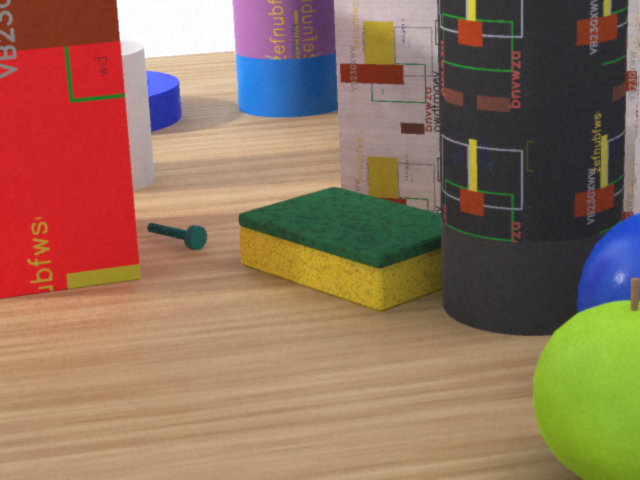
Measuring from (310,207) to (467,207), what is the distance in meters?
0.118

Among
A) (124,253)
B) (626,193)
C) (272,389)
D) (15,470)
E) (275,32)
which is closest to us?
(15,470)

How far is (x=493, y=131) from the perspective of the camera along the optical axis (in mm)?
569

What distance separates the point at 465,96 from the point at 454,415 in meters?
0.131

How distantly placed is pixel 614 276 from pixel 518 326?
0.091 m

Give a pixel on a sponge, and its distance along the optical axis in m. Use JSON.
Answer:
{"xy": [347, 246], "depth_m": 0.627}

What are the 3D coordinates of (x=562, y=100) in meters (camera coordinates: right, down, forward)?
(0.094, -0.054, 0.560)

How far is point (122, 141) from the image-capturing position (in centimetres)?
65.5

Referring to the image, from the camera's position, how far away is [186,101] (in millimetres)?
1047

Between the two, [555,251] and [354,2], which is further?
[354,2]

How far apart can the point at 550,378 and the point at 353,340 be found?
0.156 m

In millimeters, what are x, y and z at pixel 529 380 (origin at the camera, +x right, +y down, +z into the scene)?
(79, 53, 547)

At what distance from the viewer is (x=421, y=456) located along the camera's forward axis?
491 mm

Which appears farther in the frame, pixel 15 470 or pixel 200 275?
pixel 200 275

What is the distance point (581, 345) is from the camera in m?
0.444

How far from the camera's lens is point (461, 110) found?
1.893 ft

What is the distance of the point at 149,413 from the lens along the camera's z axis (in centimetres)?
53.3

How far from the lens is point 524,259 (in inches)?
22.84
